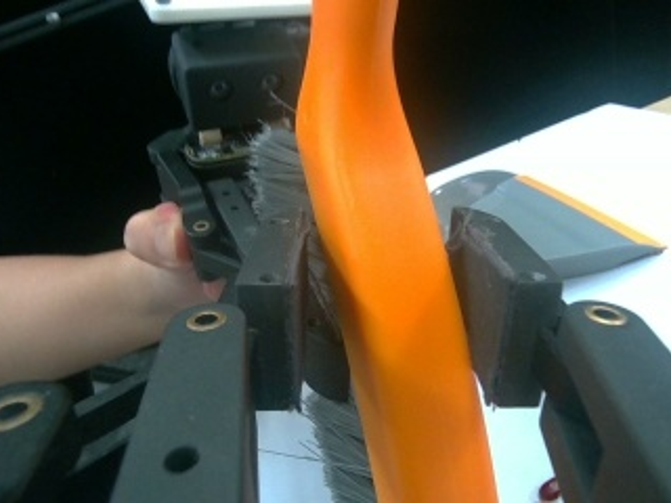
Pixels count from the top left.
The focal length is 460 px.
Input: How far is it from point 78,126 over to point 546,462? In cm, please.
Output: Approx. 106.4 cm.
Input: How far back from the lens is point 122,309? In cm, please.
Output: Approx. 29.1 cm.
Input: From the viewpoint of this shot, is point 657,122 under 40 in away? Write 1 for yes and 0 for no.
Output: 1
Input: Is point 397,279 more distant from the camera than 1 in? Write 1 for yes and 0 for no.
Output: 1
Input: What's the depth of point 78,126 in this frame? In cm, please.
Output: Approx. 97.7 cm.
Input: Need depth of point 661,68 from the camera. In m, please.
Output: Approx. 1.198 m.
